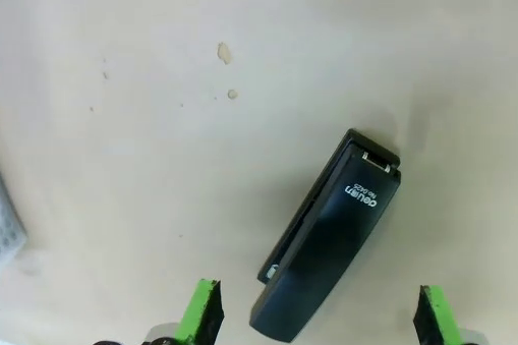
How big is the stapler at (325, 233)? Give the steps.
Physical size ≈ 12.1 cm
Edges: (263, 334), (381, 146)
Size in pixels = √((381 - 263)² + (334 - 146)²) = 222 px
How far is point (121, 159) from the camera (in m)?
0.220
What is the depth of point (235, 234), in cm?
23.2
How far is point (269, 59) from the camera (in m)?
0.182
